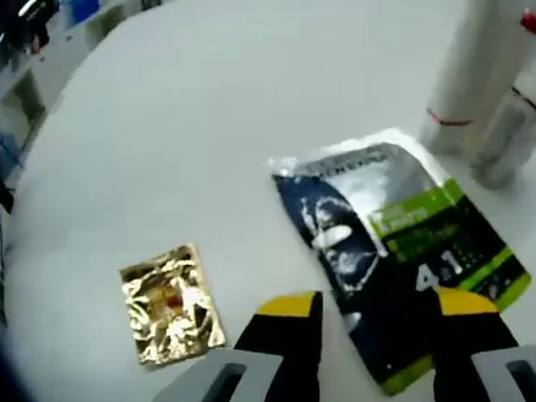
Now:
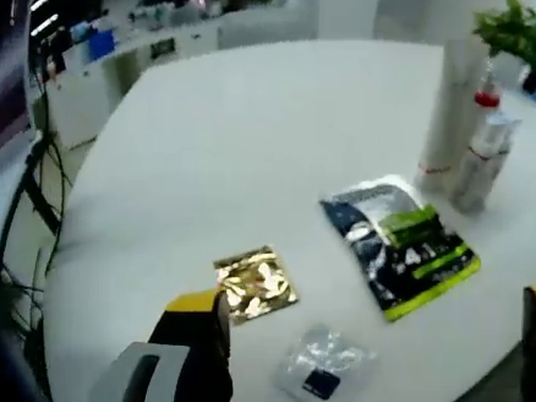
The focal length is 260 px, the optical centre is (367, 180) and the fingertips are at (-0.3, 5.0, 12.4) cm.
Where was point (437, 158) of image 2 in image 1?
[459, 103]
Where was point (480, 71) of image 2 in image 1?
out of view
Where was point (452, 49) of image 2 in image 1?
out of view
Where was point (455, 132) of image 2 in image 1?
[489, 67]
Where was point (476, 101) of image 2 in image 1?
[523, 24]
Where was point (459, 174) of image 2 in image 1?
[489, 130]
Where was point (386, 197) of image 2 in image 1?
[381, 167]
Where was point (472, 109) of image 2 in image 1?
[517, 35]
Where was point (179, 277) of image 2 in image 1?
[84, 292]
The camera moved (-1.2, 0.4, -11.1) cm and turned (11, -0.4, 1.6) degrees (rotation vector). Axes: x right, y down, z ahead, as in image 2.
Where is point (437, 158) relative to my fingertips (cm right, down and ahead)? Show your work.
In image 1: (459, 103)
Lens distortion: too large to triangulate
Depth ≈ 28.7 cm
Right of the camera ≈ 8.0 cm
Down from the camera ≈ -2.4 cm
From the fingertips = (right, down, depth) − fingertips = (8.0, -2.4, 28.7) − (-0.3, 5.0, 12.4) = (8.3, -7.4, 16.3) cm
Would closing now pinch that exact spot? no
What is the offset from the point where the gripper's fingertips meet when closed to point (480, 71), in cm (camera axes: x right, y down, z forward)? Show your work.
In image 1: out of view, so can't triangulate
Depth ≈ 23.6 cm
Right of the camera ≈ 11.8 cm
Down from the camera ≈ -11.3 cm
From the fingertips = (right, down, depth) − fingertips = (11.8, -11.3, 23.6) − (-0.3, 5.0, 12.4) = (12.1, -16.3, 11.2) cm
Would closing now pinch that exact spot? no
